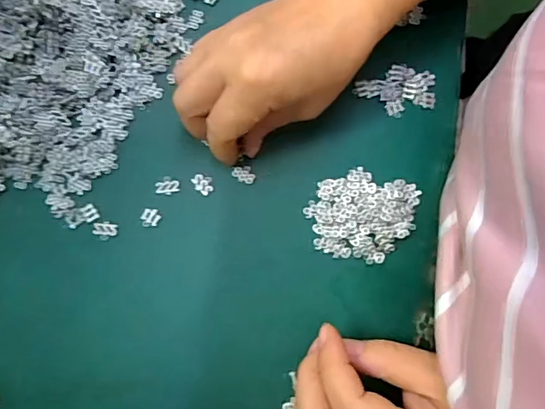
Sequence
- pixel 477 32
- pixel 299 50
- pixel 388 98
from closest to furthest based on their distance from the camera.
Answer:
pixel 299 50
pixel 388 98
pixel 477 32

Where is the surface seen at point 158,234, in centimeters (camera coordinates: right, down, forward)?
(-7.3, 1.9, 29.5)

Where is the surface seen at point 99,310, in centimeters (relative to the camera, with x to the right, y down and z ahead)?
(-10.8, 6.5, 28.7)

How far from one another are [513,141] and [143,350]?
23.1 cm

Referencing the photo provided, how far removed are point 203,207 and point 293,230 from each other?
0.06 metres

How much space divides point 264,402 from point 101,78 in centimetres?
23.0

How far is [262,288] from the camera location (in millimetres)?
293

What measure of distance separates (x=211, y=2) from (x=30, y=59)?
12.8 cm

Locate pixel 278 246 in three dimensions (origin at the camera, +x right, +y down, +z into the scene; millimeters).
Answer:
(4, 26, 298)

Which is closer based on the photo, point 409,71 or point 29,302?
point 29,302

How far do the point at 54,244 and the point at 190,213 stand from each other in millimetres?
89

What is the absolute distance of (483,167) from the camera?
0.786ft

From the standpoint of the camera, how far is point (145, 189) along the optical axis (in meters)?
0.30

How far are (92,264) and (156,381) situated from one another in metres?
0.08

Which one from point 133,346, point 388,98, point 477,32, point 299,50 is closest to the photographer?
point 299,50

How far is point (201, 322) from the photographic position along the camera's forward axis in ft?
0.94

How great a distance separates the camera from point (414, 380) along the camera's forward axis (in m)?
0.24

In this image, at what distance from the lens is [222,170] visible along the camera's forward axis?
302 millimetres

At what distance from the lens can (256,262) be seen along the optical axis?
0.30 m

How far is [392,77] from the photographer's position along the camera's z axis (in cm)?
31.5

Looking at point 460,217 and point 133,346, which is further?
point 133,346

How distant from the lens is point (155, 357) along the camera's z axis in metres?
0.28

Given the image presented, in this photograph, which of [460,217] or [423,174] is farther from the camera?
[423,174]
